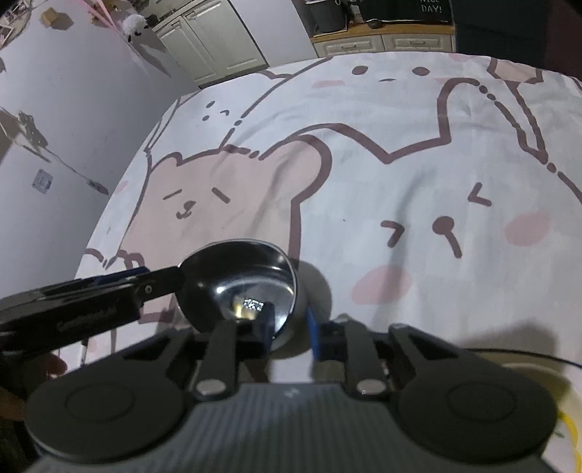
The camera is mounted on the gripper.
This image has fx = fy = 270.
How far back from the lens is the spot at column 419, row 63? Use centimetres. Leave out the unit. 28
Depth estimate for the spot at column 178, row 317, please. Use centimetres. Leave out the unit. 26
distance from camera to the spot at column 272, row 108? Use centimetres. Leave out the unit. 35
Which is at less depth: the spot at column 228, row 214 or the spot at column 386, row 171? spot at column 386, row 171
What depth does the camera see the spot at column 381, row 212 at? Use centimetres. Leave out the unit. 22
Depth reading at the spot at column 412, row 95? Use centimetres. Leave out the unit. 26
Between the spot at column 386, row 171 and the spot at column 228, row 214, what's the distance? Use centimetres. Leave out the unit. 17
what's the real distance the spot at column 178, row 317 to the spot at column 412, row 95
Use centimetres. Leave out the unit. 36
